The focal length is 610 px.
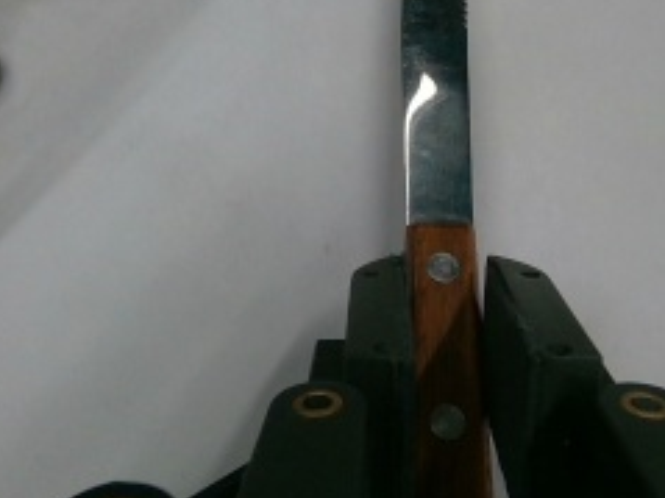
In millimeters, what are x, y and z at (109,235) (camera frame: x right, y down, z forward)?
(-48, -3, 138)

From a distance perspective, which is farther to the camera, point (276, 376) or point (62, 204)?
point (62, 204)

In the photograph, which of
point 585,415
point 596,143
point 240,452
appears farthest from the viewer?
point 596,143

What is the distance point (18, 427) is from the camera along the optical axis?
12.1cm

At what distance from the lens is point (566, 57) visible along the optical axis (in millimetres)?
146

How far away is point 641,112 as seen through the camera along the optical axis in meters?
0.136

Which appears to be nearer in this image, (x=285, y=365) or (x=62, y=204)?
(x=285, y=365)

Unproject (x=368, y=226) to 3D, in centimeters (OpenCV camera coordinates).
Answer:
(0.8, -0.5, 13.1)

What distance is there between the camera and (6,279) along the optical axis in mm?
136

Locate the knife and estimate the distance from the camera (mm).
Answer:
(441, 146), 106 mm

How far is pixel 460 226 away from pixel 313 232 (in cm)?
4.3

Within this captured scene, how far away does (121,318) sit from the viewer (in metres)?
0.129

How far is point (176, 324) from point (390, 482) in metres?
0.065

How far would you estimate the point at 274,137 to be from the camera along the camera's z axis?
5.68 inches

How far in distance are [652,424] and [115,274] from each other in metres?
0.108

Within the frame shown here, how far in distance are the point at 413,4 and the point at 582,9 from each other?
5.6 centimetres

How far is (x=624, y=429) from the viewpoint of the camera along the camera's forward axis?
61 millimetres

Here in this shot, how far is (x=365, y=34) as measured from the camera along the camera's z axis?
0.508ft
